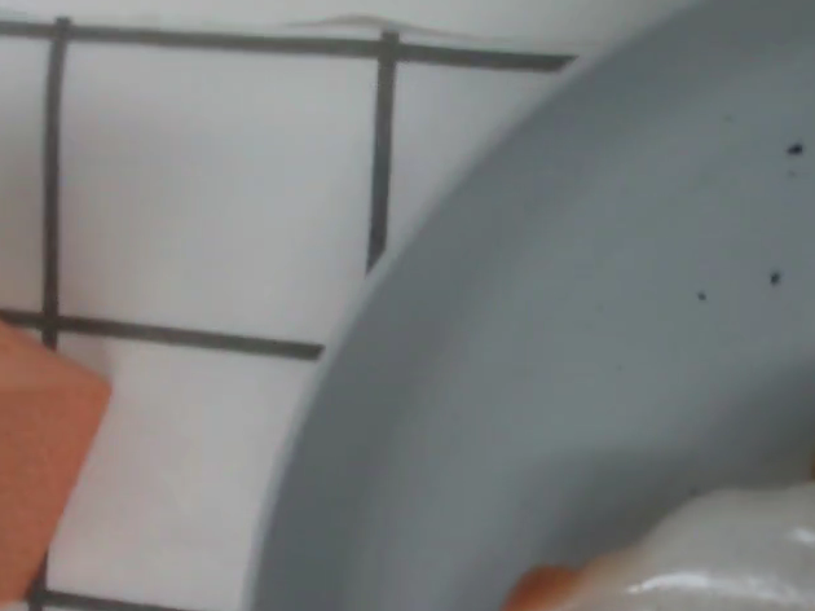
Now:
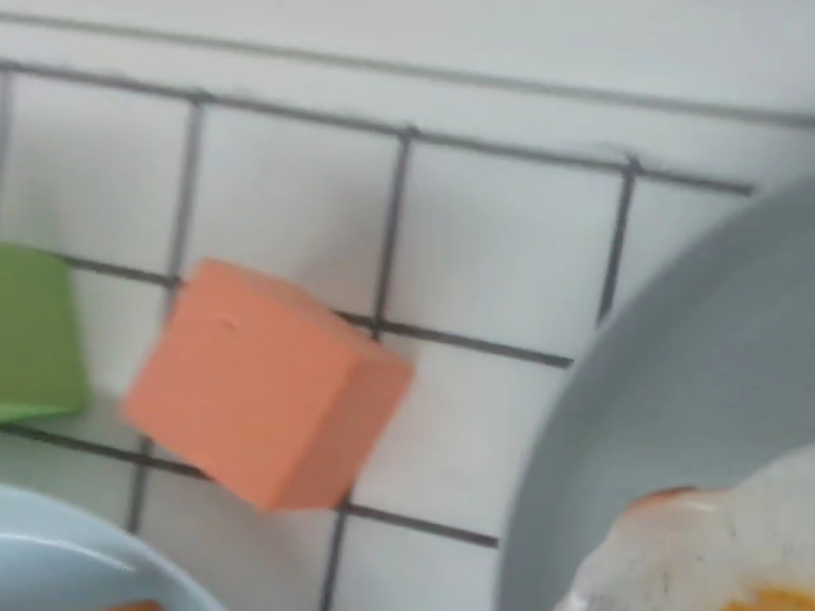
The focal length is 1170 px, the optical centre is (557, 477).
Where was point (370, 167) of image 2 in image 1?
[14, 87]
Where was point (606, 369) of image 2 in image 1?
[373, 371]
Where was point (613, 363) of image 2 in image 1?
[385, 359]
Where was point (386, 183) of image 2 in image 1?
[38, 108]
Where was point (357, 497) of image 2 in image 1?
[54, 580]
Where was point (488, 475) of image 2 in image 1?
[232, 528]
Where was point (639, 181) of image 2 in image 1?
[403, 66]
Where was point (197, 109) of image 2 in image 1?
out of view
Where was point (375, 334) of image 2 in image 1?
[49, 337]
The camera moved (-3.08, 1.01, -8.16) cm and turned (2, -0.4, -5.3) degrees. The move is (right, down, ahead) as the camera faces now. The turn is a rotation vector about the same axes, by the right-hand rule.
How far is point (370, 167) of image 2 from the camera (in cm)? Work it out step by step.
Same point in image 1: (14, 87)
Lens distortion: small
Without the rotation = (14, 87) rotated by (-2, 0.4, 5.3) degrees = (66, 86)
Disparity in x = 66 - 370 = -304 px
Pixels from centre = 66 - 557 = -491 px
Depth = (focal length × move right - pixels from centre × move ahead) / disparity = (1170 × (-3.08) - (-491) × (-8.16)) / (-304) = (-3603.6 - 4006.56) / (-304) = -7610.16 / (-304) = 25.0 cm
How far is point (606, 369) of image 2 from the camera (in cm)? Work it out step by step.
Same point in image 1: (373, 371)
Lens distortion: small
Without the rotation = (373, 371) rotated by (-2, 0.4, 5.3) degrees = (391, 396)
Disparity in x = 391 - 606 = -215 px
Pixels from centre = 391 - 557 = -166 px
Depth = (focal length × move right - pixels from centre × move ahead) / disparity = (1170 × (-3.08) - (-166) × (-8.16)) / (-215) = (-3603.6 - 1354.56) / (-215) = -4958.16 / (-215) = 23.1 cm
